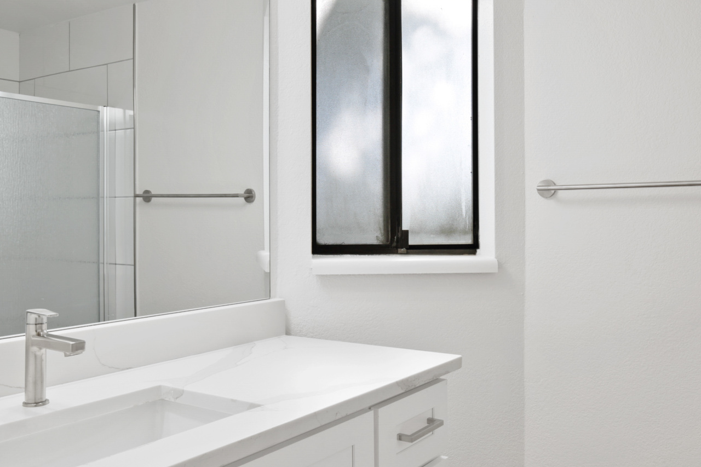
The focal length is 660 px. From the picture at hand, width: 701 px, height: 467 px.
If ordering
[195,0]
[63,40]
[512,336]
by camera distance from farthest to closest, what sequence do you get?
[512,336] → [195,0] → [63,40]

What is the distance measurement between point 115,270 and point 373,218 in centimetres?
83

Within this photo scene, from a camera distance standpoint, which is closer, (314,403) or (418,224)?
(314,403)

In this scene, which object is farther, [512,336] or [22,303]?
[512,336]

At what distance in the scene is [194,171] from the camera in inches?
63.6

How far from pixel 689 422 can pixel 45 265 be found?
1618 mm

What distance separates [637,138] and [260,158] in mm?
1029

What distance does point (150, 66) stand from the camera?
1496mm

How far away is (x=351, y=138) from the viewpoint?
2.01 metres

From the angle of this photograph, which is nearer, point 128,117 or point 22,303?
point 22,303

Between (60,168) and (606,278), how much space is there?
1.42 meters

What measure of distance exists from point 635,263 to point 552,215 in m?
0.26

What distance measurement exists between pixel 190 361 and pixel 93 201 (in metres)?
0.41

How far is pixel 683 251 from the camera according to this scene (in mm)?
1749

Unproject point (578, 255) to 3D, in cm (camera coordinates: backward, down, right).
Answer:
(-188, 6, 65)

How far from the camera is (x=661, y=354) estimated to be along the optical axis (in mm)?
1772

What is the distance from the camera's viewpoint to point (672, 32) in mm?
1764

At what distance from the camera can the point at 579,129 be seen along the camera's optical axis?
188 cm

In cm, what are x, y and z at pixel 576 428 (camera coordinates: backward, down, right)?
(-187, 56, 65)

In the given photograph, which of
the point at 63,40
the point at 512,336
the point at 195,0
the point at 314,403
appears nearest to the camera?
the point at 314,403

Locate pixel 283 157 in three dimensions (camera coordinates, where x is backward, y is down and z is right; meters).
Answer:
(-1.84, -0.21, -0.19)

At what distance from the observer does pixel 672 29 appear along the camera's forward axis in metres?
1.76

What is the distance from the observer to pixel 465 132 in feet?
6.73
